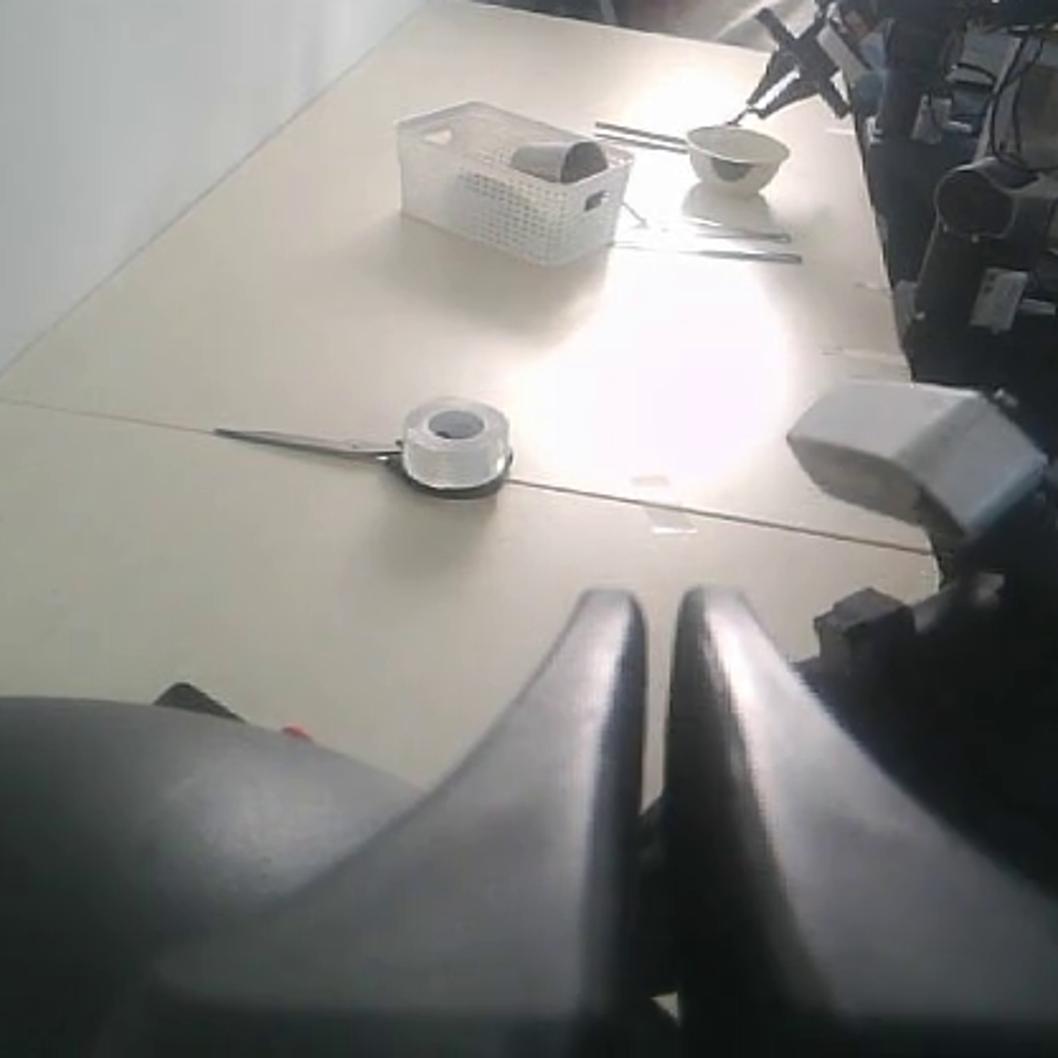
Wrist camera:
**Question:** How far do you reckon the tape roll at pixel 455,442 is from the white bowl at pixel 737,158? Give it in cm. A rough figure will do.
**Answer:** My estimate is 62 cm.

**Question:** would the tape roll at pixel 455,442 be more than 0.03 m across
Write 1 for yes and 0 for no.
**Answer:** 1

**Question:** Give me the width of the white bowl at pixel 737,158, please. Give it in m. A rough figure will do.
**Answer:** roughly 0.10 m

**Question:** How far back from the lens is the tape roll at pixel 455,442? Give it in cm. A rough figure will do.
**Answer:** Around 78 cm.

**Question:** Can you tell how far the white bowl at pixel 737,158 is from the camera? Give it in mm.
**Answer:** Depth: 1300 mm.

